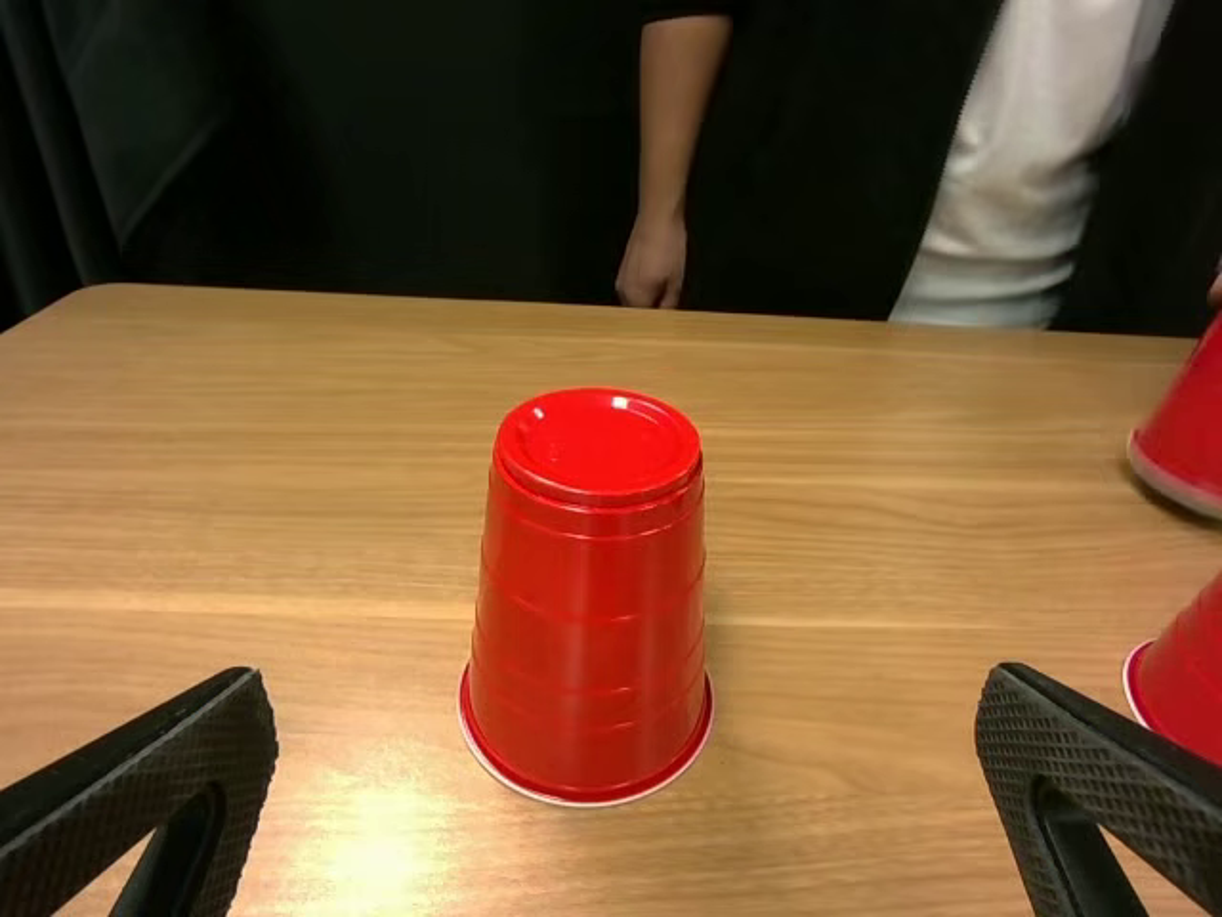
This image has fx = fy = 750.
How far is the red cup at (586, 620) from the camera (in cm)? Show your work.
Real size ≈ 13.7 cm
Endpoints: (586, 390), (586, 805)
Apparent size = 805 - 390 = 415 px
Distance from the camera = focal length × real size / apparent size = 750 × 13.7 / 415 = 24.8 cm
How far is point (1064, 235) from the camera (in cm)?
64.9
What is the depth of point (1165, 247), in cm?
63.0
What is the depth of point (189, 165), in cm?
59.1
